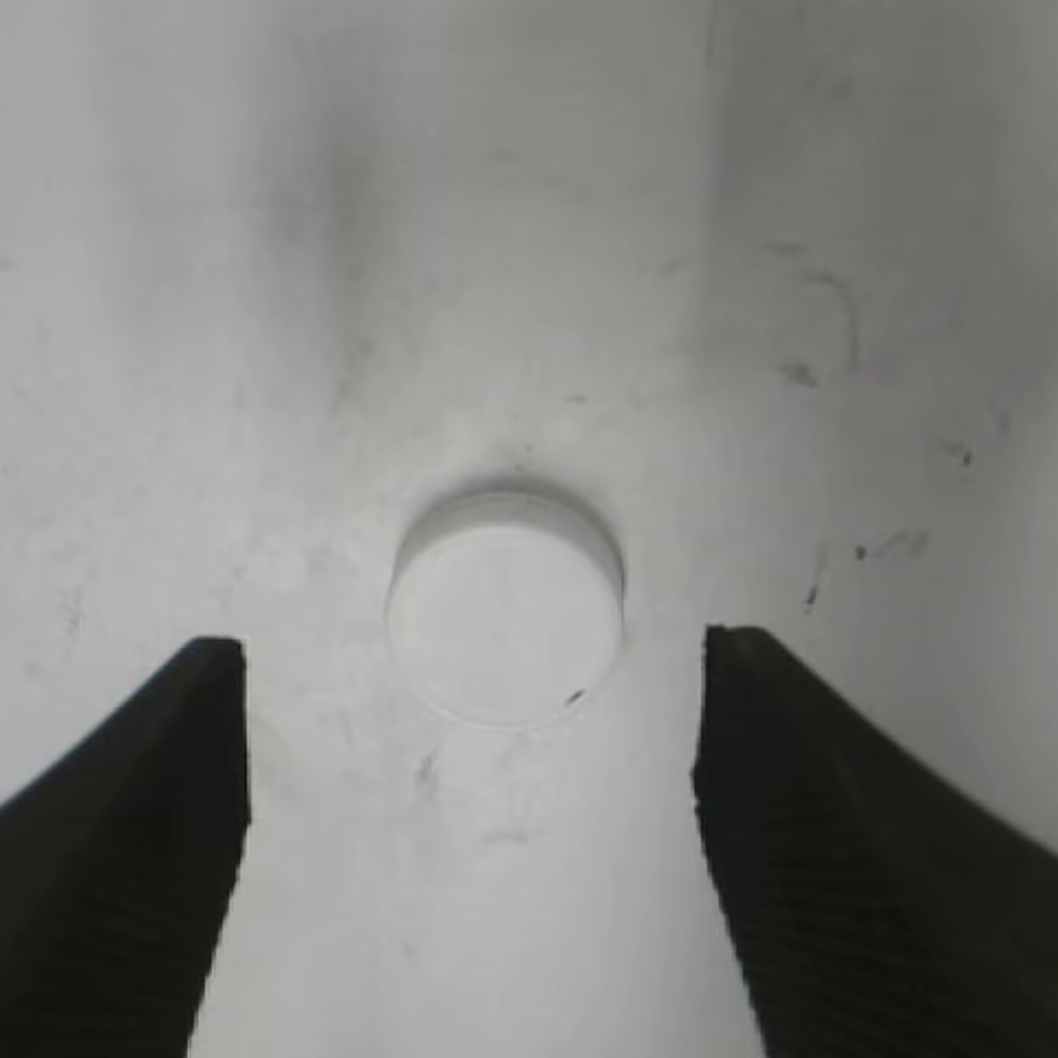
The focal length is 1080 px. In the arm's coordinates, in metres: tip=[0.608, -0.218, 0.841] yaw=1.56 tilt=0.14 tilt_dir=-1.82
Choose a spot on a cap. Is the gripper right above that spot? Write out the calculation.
Cap: pixel (505, 607)
Spot straight below the gripper: (513, 527)
Gap right in the picture ≈ -0.001 m
Gap up in the picture ≈ -0.013 m
Picture right, in the arm's axes = (cos(yaw), sin(yaw)) = (cos(1.56), sin(1.56)) = (0.011, 1.000)
Picture up, in the arm's axes = (-sin(yaw), cos(yaw)) = (-1.000, 0.011)
Move = gap right × picture right + gap up × picture up = -0.001 × (0.011, 1.000) + (-0.013) × (-1.000, 0.011) = (0.013, -0.001) m
Target = tip + move = (0.608, -0.218) + (0.013, -0.001) = (0.621, -0.219) m
Length of the move = √(0.013² + (-0.001)²) = 0.013 m
Lined up (within 0.02 m)? 0.013 < 0.02, so yes
